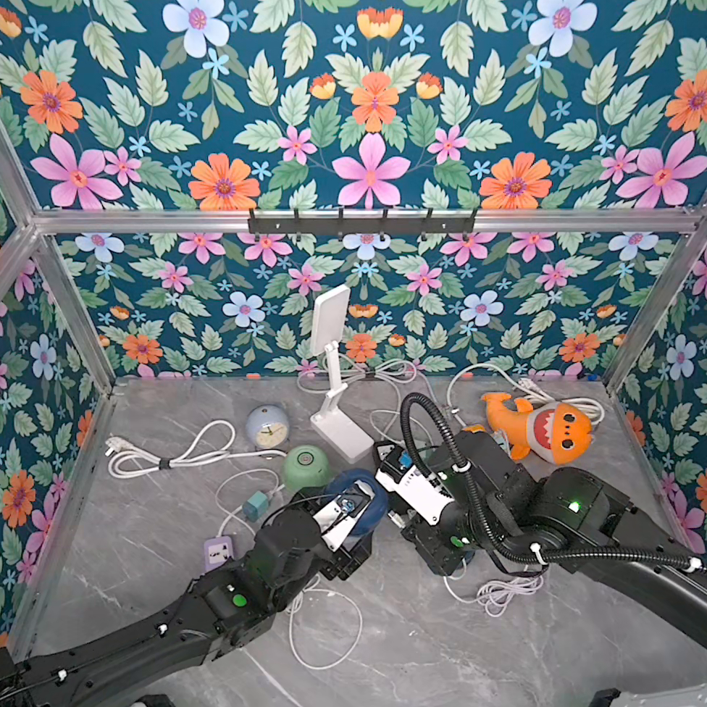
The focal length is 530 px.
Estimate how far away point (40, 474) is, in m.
1.02
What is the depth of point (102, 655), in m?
0.48
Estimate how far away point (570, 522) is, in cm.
45.1
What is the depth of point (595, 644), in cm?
86.0
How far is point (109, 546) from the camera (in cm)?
97.0
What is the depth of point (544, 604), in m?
0.90
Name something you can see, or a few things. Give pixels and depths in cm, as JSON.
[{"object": "white purple strip cord", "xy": [214, 442], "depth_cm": 111.6}, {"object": "white power strip cord", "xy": [530, 389], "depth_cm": 117.9}, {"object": "round blue alarm clock", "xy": [267, 426], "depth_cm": 104.3}]
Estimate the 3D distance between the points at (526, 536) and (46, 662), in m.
0.43
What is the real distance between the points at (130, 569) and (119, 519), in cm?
11.0
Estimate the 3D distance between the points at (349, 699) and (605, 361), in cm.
94.0
